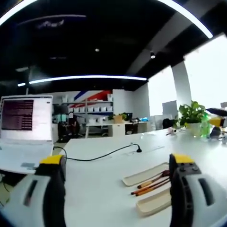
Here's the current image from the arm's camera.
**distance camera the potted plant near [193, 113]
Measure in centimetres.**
75.0 centimetres

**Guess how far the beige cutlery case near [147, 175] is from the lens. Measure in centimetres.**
32.2 centimetres

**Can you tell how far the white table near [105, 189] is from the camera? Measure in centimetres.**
26.1 centimetres

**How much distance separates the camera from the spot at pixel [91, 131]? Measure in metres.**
4.756 metres

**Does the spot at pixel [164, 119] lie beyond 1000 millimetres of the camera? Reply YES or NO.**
YES

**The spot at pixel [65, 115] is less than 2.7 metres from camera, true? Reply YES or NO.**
NO

